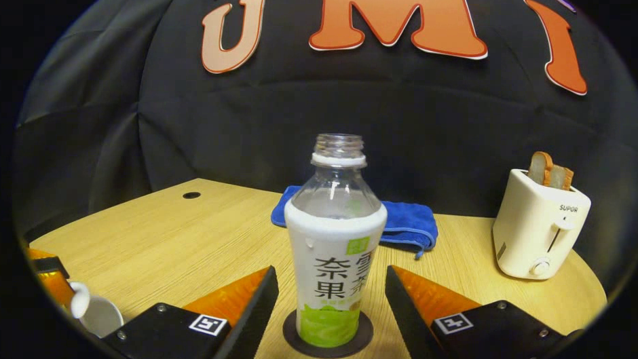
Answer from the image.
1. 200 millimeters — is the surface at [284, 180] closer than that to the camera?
nope
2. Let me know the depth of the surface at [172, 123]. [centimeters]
About 55.5 centimeters from the camera.
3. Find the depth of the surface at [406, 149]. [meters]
0.394 meters or so.
